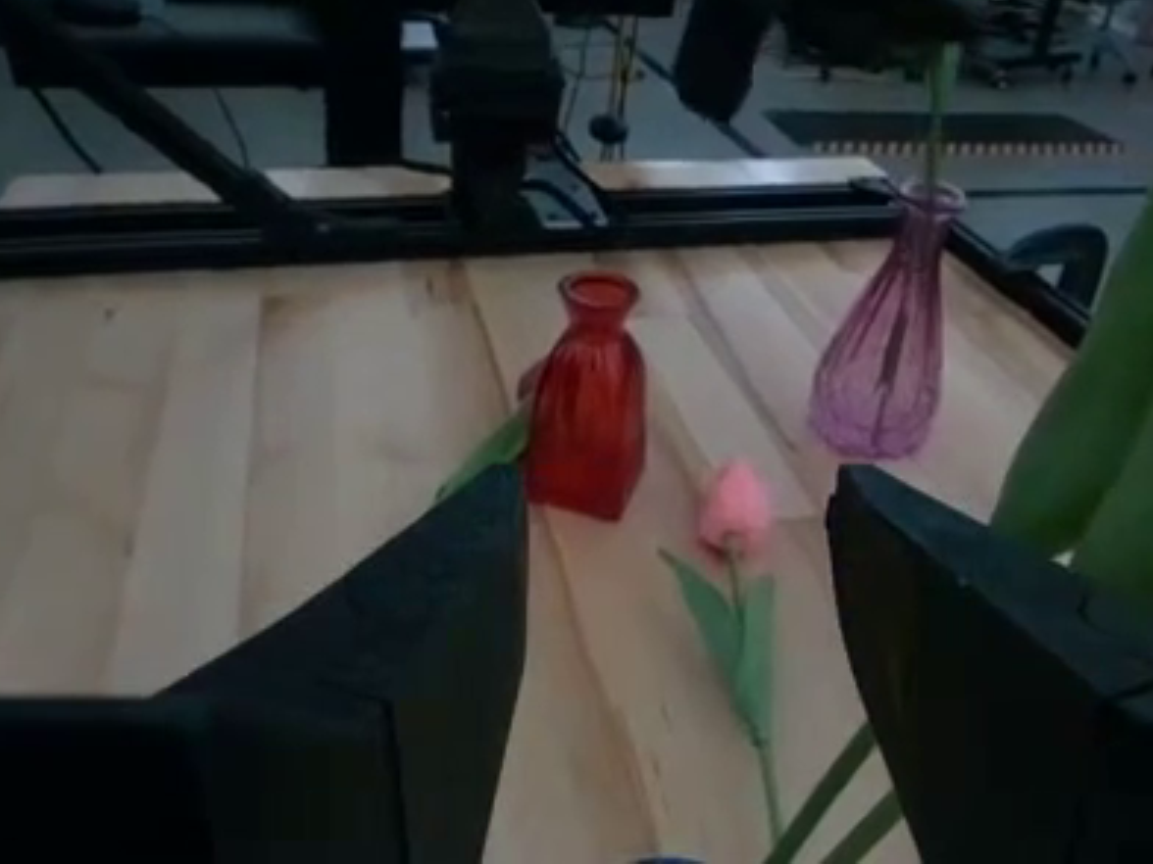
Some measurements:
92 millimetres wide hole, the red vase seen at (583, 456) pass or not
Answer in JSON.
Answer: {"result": true}
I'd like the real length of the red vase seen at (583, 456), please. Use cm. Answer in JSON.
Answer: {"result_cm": 11.3}
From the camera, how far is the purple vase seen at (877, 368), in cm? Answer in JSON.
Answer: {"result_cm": 50.8}
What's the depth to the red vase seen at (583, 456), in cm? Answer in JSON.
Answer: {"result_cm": 44.7}
